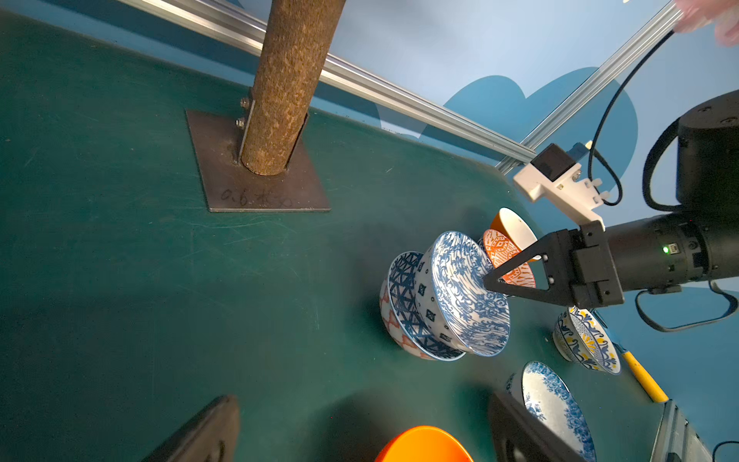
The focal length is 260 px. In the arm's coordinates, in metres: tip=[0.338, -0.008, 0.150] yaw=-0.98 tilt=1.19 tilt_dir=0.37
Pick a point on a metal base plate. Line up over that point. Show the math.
Metal base plate: pixel (237, 189)
Where the gripper would land: (273, 429)
Gap right in the image ≈ -0.082 m
Gap up in the image ≈ 0.195 m
Image right, in the arm's axes = (cos(yaw), sin(yaw)) = (cos(-0.98), sin(-0.98)) = (0.557, -0.830)
Image up, in the arm's axes = (-sin(yaw), cos(yaw)) = (0.830, 0.557)
Move = gap right × image right + gap up × image up = -0.082 × (0.557, -0.830) + 0.195 × (0.830, 0.557) = (0.116, 0.177) m
Target = tip + move = (0.338, -0.008) + (0.116, 0.177) = (0.454, 0.169) m
Length of the move = √(0.116² + 0.177²) = 0.212 m
Lined up to begin with (within 0.02 m)? 0.212 ≥ 0.02, so no
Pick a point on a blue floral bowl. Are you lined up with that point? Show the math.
Blue floral bowl: pixel (537, 387)
Where the gripper would land: (273, 429)
Gap right in the image ≈ 0.313 m
Gap up in the image ≈ 0.052 m
Image right, in the arm's axes = (cos(yaw), sin(yaw)) = (cos(-0.98), sin(-0.98)) = (0.557, -0.830)
Image up, in the arm's axes = (-sin(yaw), cos(yaw)) = (0.830, 0.557)
Move = gap right × image right + gap up × image up = 0.313 × (0.557, -0.830) + 0.052 × (0.830, 0.557) = (0.218, -0.231) m
Target = tip + move = (0.338, -0.008) + (0.218, -0.231) = (0.556, -0.239) m
Length of the move = √(0.218² + (-0.231)²) = 0.318 m
Lined up (within 0.02 m)? 0.318 ≥ 0.02, so no
